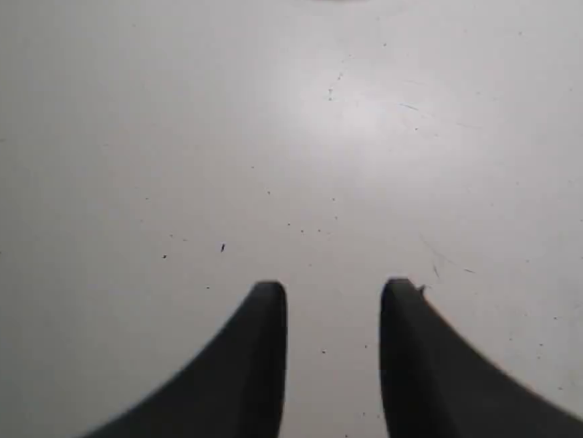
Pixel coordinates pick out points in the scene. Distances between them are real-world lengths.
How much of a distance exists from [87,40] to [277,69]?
10.4 centimetres

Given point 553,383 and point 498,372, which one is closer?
point 498,372

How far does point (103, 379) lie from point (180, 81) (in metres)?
0.157

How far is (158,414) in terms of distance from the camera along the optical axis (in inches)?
2.84

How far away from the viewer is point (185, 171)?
321mm

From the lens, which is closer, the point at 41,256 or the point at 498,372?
the point at 498,372

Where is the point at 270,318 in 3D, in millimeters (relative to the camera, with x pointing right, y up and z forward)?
(-3, -16, 100)

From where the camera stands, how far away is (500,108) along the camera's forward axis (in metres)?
0.341

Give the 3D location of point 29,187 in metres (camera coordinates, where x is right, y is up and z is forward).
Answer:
(-0.132, 0.017, 0.315)

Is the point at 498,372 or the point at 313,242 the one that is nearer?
the point at 498,372

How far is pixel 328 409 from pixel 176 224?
0.120m

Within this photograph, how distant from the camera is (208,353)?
3.52 inches

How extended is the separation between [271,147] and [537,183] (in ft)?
0.497

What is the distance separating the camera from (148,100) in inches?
12.89

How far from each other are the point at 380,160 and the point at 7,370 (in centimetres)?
21.2

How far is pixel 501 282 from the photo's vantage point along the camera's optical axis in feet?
1.058

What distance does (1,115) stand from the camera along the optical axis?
0.321m

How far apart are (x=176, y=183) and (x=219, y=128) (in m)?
0.038

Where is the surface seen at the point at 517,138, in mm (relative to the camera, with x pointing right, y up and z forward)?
(130, 46, 339)

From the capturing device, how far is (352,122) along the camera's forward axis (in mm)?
334

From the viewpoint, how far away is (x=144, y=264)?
311 mm
